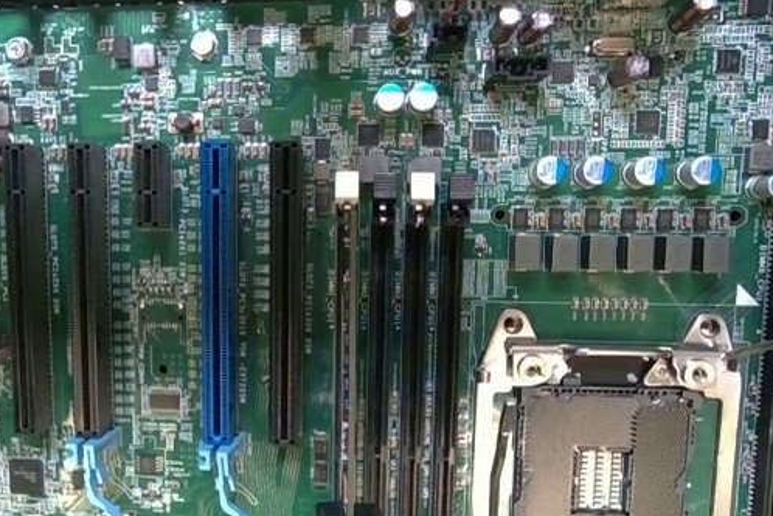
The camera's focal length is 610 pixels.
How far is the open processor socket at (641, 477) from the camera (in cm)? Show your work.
Physical size ≈ 7.7 cm
Opposite edges: (472, 471), (733, 481)
Apparent size = √((733 − 472)² + (481 − 471)²) = 261 px
Depth = focal length × physical size / apparent size = 610 × 7.7 / 261 = 18.0 cm
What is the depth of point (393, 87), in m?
0.173
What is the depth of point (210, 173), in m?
0.179
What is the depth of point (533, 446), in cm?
18.5
